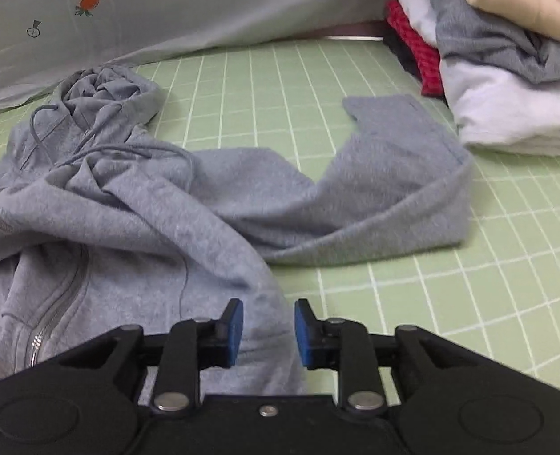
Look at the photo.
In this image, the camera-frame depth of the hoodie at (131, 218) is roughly 21 cm.
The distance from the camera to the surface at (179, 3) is 41 cm.
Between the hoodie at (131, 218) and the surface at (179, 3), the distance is 40 cm.
